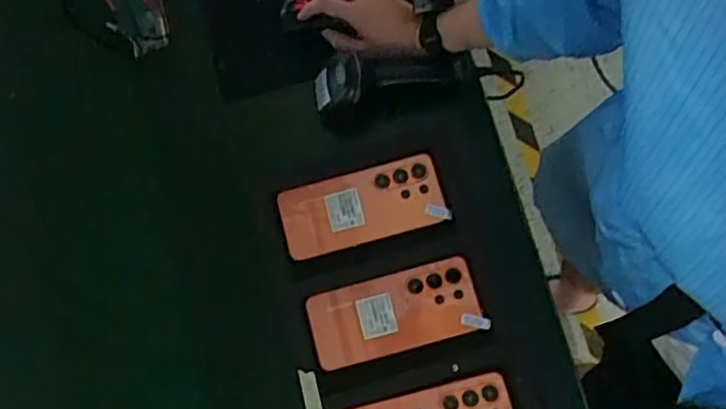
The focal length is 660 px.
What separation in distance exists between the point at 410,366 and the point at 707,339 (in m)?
0.26

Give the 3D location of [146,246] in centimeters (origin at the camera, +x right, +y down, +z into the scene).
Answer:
(-21.7, 4.3, 66.6)

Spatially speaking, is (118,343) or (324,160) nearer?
(118,343)

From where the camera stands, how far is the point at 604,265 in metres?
0.64

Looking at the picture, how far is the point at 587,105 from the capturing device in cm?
144.0

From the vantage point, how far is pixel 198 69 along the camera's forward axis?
0.76m

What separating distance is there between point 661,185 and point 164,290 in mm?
458

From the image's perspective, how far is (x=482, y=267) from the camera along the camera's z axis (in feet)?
2.21

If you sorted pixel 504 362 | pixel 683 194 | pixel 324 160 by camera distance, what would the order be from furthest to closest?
1. pixel 324 160
2. pixel 504 362
3. pixel 683 194

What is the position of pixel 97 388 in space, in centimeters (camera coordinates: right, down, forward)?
(-24.2, 16.7, 60.5)

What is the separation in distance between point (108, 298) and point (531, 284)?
1.356ft

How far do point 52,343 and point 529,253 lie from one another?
18.25 inches

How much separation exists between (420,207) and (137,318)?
0.30m

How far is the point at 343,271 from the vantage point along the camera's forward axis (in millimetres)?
676

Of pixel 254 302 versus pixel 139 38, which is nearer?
pixel 254 302

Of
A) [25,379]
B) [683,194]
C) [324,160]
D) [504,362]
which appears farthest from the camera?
[324,160]

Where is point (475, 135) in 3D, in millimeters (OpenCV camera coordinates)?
(121, -74, 710)

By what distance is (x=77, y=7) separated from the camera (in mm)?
744

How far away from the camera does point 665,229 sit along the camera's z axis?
434 millimetres

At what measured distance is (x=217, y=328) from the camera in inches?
25.62

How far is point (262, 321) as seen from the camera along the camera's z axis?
2.160 feet

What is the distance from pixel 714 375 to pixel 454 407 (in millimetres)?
230

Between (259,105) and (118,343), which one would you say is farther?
(259,105)
